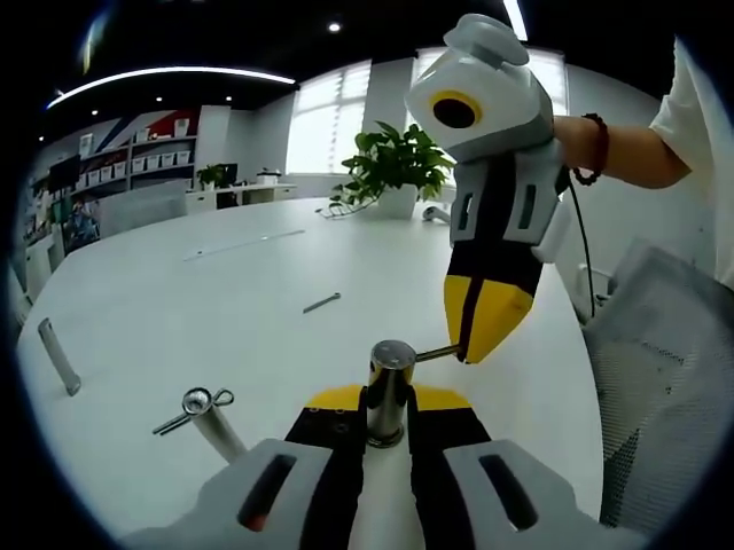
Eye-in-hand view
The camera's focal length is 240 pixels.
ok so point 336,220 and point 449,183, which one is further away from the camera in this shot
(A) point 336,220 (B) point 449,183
B
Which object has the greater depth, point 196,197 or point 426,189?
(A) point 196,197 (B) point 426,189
A
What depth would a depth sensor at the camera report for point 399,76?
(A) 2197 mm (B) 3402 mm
A
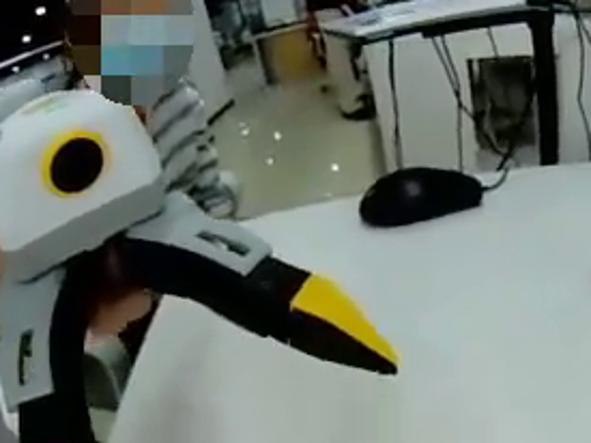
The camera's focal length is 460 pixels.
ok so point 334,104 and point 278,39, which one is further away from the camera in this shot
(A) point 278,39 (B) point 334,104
A
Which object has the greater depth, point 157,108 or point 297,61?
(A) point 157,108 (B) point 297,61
B
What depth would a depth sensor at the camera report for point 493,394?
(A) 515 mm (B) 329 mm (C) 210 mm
C
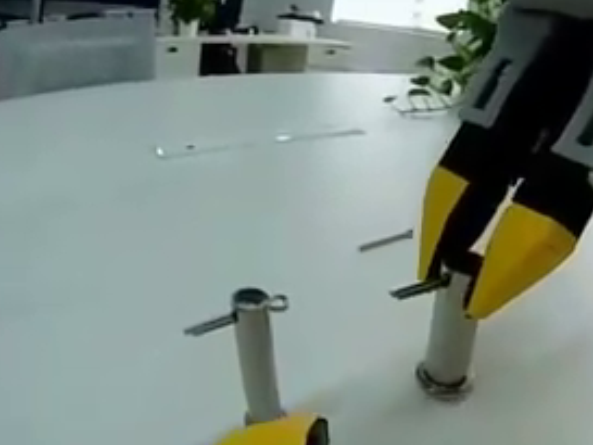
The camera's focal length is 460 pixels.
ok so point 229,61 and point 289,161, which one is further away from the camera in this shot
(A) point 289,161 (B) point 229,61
B
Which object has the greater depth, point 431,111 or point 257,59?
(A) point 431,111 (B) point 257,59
B
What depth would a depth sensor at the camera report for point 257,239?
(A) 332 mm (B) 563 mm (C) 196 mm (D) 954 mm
A
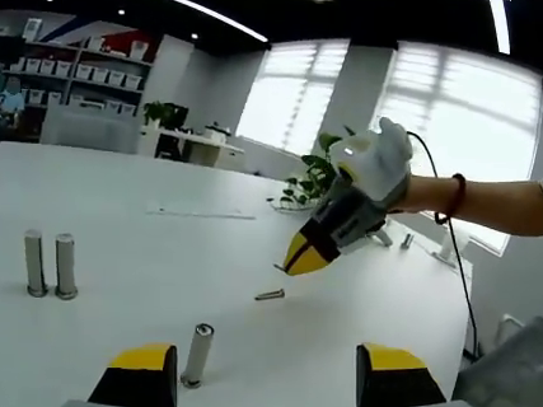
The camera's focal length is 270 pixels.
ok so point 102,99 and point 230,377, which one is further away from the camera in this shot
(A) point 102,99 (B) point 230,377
A
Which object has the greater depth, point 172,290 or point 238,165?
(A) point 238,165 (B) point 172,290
A
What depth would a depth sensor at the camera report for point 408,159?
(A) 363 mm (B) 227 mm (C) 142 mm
B
